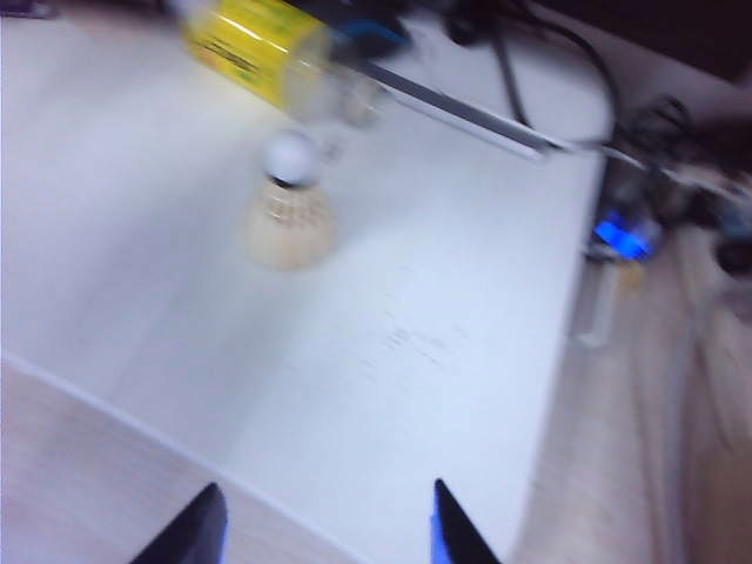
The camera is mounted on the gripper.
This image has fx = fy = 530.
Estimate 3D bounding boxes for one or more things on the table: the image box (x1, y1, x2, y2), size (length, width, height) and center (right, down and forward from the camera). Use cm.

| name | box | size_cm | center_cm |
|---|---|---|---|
| shuttlecock | [243, 132, 335, 269] | [5.4, 3.2, 8.2] | [-4.8, -4.2, 30.8] |

